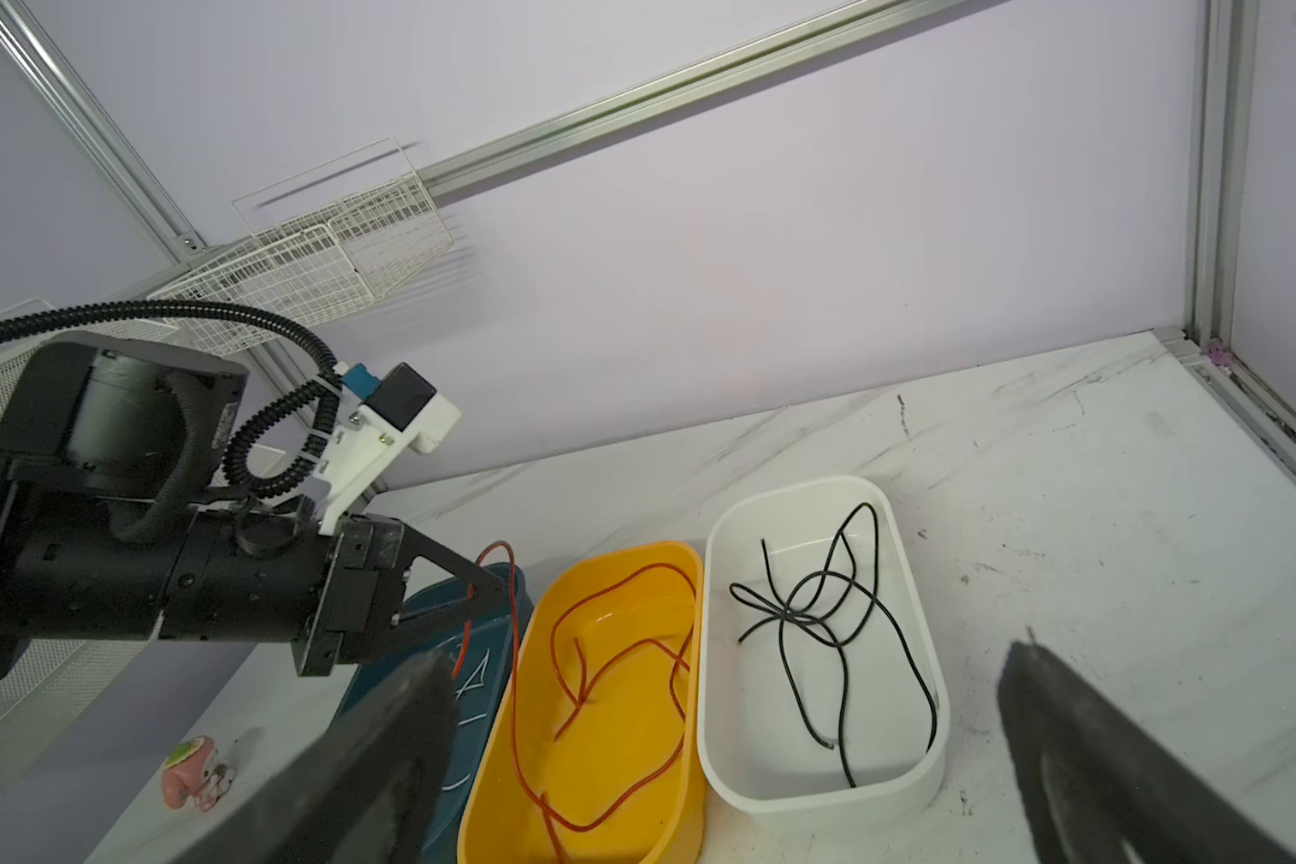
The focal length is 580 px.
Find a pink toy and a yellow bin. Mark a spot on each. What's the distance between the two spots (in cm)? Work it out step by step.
Pink toy: pixel (197, 777), depth ≈ 53.6 cm
Yellow bin: pixel (619, 741), depth ≈ 46.1 cm
Offset across the image ≈ 41.5 cm
Depth offset = 53.6 - 46.1 = 7.5 cm
Total distance = sqrt(offset across the image^2 + depth offset^2) = sqrt(41.5^2 + 7.5^2) = 42.2 cm
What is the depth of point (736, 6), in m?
0.553
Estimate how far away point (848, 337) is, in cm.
71.9
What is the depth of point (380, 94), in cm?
64.1
